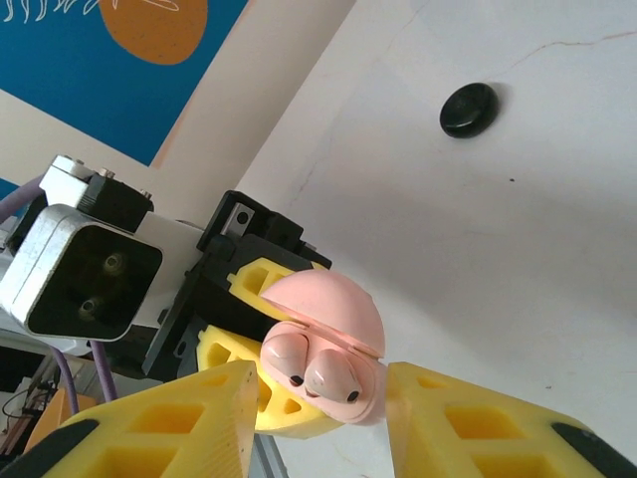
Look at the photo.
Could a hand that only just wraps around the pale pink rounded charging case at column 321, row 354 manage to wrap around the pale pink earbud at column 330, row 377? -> yes
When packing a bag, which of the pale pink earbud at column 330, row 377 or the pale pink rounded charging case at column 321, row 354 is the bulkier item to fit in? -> the pale pink rounded charging case
